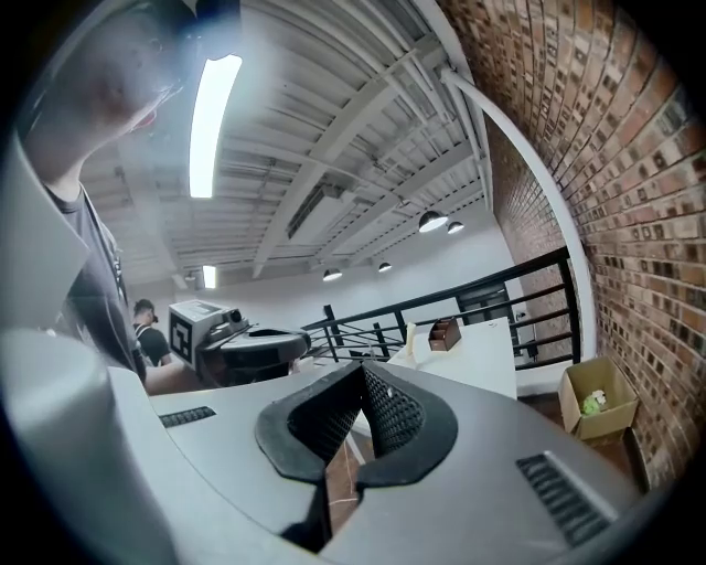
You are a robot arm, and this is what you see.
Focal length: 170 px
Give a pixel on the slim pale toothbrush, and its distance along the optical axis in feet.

This photo doesn't show any slim pale toothbrush.

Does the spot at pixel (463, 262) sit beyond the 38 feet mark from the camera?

no

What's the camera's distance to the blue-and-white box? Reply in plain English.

No blue-and-white box in view, so I can't say.

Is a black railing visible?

yes

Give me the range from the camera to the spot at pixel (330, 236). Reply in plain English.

The spot at pixel (330, 236) lies at roughly 14.4 feet from the camera.

